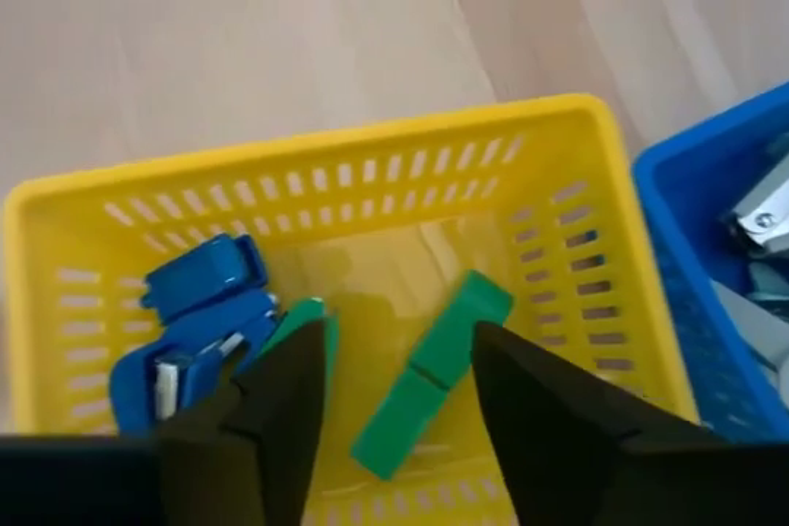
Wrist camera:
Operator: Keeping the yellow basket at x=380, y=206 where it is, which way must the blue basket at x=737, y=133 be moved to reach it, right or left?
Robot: left
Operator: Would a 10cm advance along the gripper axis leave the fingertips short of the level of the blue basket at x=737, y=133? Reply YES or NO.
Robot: NO
